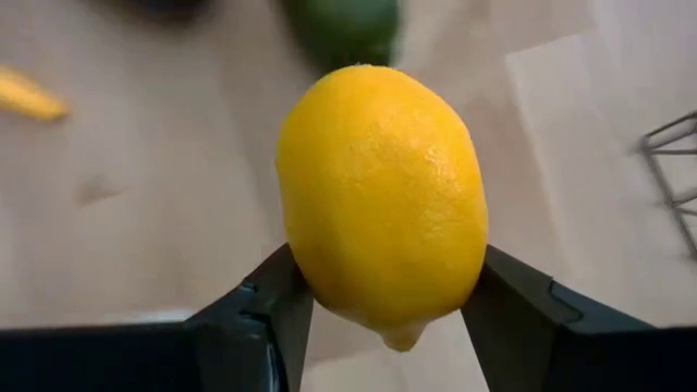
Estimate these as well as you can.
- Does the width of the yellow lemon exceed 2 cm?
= yes
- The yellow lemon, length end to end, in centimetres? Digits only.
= 6.9
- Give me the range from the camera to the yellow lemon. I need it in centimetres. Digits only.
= 7.0
